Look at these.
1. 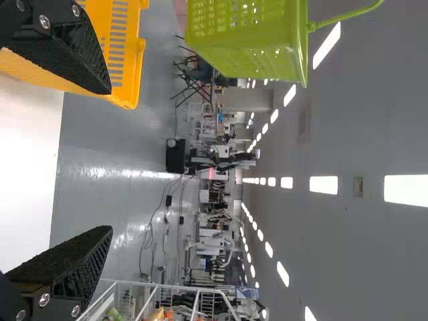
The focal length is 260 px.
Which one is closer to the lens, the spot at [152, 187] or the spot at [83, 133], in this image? The spot at [83, 133]
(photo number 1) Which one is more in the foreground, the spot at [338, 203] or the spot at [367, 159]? The spot at [367, 159]
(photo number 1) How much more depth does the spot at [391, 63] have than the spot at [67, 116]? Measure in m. Roughly 1.03 meters
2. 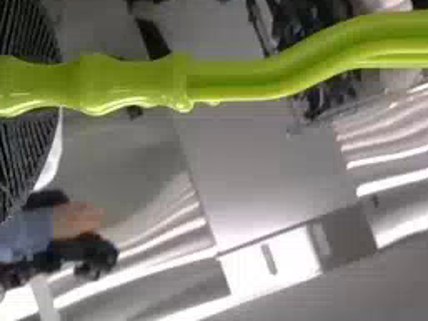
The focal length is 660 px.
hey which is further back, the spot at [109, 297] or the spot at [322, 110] The spot at [109, 297]
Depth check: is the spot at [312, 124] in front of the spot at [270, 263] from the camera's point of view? Yes
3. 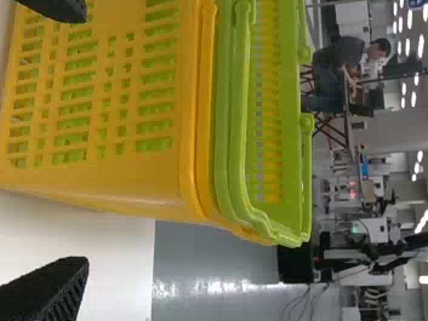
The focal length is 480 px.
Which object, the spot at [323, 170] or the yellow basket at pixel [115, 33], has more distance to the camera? The spot at [323, 170]
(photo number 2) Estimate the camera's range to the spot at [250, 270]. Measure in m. Roughly 4.02 meters
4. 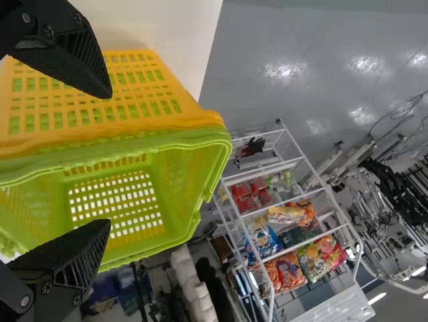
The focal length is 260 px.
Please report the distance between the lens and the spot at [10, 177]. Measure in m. Roughly 0.20 meters
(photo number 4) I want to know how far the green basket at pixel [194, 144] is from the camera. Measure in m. Roughly 0.26 meters
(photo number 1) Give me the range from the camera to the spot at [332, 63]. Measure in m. Roughly 4.33 meters
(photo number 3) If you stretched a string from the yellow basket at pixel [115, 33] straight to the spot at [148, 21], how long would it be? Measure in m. Roughly 0.03 meters
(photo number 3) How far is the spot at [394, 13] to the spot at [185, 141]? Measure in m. Roughly 8.30 meters
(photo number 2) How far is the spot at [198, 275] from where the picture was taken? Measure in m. Roughly 4.09 meters
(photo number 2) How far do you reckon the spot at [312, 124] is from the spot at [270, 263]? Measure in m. Roughly 1.01 meters
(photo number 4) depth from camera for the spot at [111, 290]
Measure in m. Roughly 3.76 meters
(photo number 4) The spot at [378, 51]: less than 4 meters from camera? Yes
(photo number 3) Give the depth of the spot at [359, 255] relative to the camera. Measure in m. Roughly 4.33 meters
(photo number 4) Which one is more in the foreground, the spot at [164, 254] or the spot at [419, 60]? The spot at [419, 60]
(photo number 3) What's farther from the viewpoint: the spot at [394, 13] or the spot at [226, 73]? The spot at [394, 13]
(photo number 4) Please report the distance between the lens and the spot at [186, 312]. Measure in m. Roughly 3.32 meters
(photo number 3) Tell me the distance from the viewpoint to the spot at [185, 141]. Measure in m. Roughly 0.29 meters
